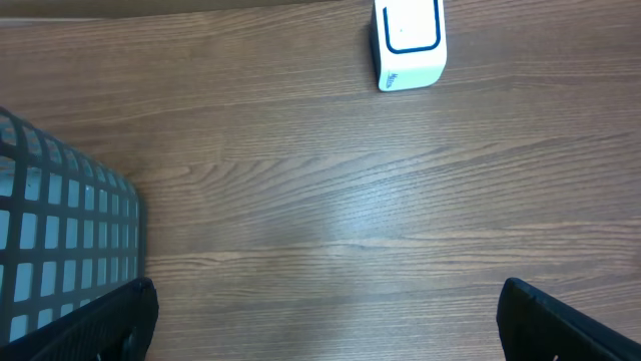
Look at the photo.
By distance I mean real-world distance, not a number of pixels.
Pixel (x=7, y=137) and pixel (x=353, y=188) sit about 355 mm from each other.
The camera's distance to pixel (x=353, y=188) comes out to 460 mm.
Pixel (x=7, y=137) has a depth from the camera of 229 mm.
The distance between the lens and pixel (x=200, y=261) is 443 mm.
The straight-line distance between pixel (x=276, y=97) and pixel (x=187, y=30) is 187 mm.
Looking through the camera, pixel (x=187, y=30) is about 514 mm away.
